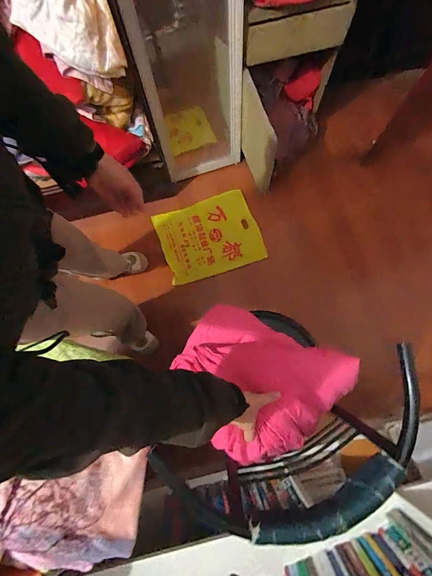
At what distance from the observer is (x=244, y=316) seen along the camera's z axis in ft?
2.72

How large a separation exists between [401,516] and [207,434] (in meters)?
0.52

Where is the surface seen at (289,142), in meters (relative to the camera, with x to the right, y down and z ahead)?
(0.375, -0.739, 1.435)

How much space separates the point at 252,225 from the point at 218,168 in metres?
0.35

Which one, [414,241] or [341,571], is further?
[414,241]

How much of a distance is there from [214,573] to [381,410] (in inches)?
35.96

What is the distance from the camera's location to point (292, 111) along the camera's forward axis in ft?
4.34

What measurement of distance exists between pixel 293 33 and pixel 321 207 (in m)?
0.90

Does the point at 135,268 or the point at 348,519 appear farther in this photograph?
the point at 135,268

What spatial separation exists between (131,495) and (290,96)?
5.100 ft

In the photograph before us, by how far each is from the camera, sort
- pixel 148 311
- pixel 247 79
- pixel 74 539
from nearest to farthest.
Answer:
pixel 74 539, pixel 247 79, pixel 148 311

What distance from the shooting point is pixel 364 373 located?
1.33 meters

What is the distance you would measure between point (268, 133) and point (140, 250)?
0.78 m

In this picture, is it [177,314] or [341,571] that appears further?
[177,314]

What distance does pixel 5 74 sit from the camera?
36.0 cm

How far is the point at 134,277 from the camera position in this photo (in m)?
1.30

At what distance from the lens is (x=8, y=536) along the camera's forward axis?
1.641ft

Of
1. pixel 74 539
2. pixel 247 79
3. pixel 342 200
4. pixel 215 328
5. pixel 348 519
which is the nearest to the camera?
pixel 348 519

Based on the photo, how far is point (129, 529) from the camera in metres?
0.56

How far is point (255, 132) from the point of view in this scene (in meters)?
1.27

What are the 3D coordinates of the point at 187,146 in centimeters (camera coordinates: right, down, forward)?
(-15.8, -79.2, 158.0)

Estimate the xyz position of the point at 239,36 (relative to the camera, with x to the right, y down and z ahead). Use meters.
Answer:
(0.082, -0.867, 0.973)

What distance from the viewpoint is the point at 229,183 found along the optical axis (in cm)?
143.9
